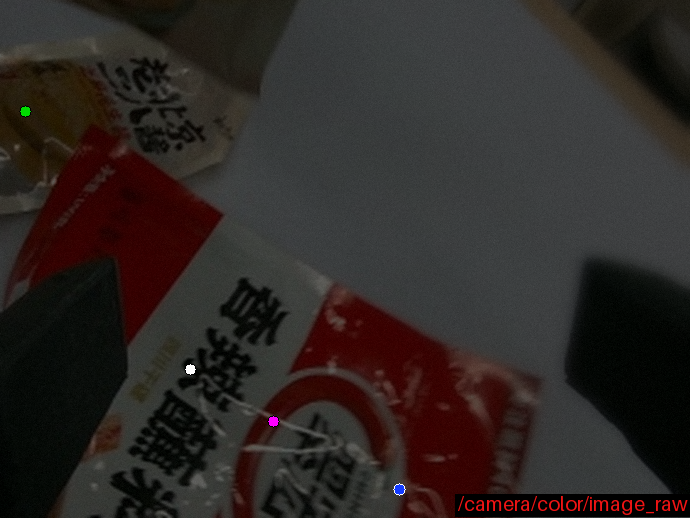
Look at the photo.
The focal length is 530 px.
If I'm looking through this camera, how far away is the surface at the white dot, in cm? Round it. about 19 cm
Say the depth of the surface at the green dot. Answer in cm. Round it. about 21 cm
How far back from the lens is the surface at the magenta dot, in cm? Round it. about 20 cm
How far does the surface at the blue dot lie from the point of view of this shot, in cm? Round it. about 21 cm
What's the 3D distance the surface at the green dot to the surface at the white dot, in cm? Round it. about 13 cm
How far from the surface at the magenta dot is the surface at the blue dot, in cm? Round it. about 5 cm
